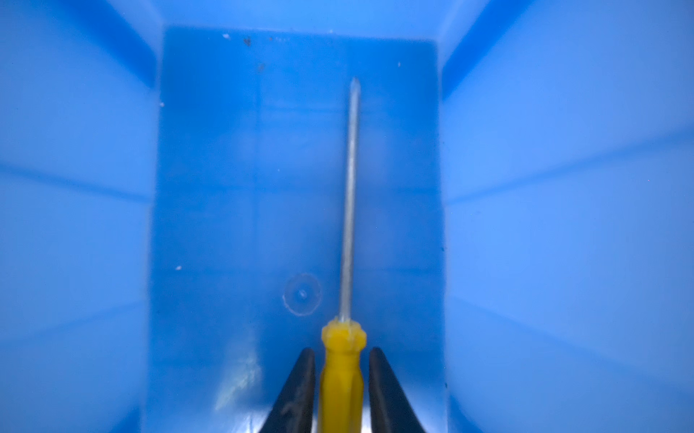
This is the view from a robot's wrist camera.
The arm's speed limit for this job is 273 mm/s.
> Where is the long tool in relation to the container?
Inside the blue bin
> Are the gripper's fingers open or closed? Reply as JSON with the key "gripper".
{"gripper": "open"}
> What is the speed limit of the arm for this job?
The arm's speed limit is 273 mm/s.
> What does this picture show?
A screwdriver with a yellow handle and a metal shaft lies in a blue plastic bin, with two dark gripper fingers on either side of its handle.
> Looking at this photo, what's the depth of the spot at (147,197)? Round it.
about 10 centimetres
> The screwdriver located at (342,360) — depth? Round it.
about 9 centimetres
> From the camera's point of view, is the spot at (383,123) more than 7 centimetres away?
yes
